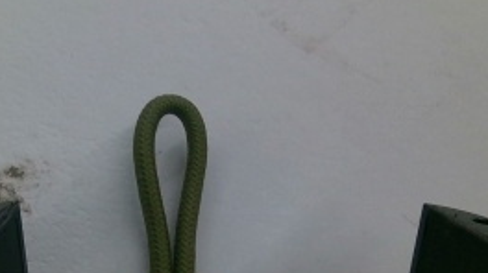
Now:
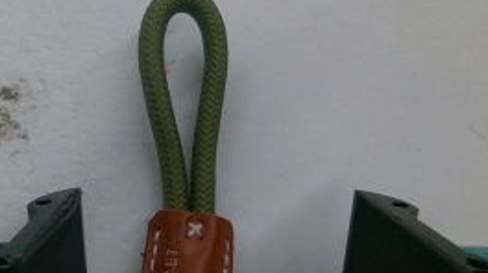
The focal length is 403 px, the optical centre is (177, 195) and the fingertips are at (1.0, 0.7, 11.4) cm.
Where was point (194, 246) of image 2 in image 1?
out of view
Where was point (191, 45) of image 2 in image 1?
[176, 139]
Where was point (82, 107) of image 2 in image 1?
[80, 187]
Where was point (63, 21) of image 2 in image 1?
[68, 113]
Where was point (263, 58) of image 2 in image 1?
[237, 152]
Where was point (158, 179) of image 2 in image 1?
[145, 253]
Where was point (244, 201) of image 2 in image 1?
out of view
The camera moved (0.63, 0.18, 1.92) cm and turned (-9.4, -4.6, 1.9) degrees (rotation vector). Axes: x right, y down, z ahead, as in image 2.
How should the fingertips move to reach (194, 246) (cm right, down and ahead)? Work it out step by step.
Same point in image 1: out of view, so can't triangulate
Depth by eye ≈ 10.2 cm
Right of the camera = (x - centre x) * depth / focal length = (194 - 177) * 10.2 / 403 = 0.4 cm
Down from the camera = (y - centre y) * depth / focal length = (246 - 195) * 10.2 / 403 = 1.3 cm
From the fingertips = (right, down, depth) - fingertips = (0.4, 1.3, 10.2) - (1.0, 0.7, 11.4) = (-0.6, 0.6, -1.2) cm
Is that point where the fingertips would close? yes
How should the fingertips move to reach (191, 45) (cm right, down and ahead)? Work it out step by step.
Same point in image 1: (176, 139)
Lens distortion: small
Corrected for the turn = (176, 139) rotated by (9.4, 4.6, -1.9) degrees = (206, 69)
Disparity in y = 69 - 45 = 24 px
Pixels from centre = 69 - 195 = -126 px
Depth = (focal length * move down - pixels from centre * move ahead) / disparity = (403 * 0.18 - (-126) * 1.92) / 24 = (72.54 - (-241.92)) / 24 = 314.46 / 24 = 13.1 cm
Right of the camera = (x - centre x) * depth / focal length = (191 - 177) * 13.1 / 403 = 0.5 cm
Down from the camera = (y - centre y) * depth / focal length = (45 - 195) * 13.1 / 403 = -4.9 cm
From the fingertips = (right, down, depth) - fingertips = (0.5, -4.9, 13.1) - (1.0, 0.7, 11.4) = (-0.5, -5.6, 1.7) cm
Is that point where the fingertips would close? no
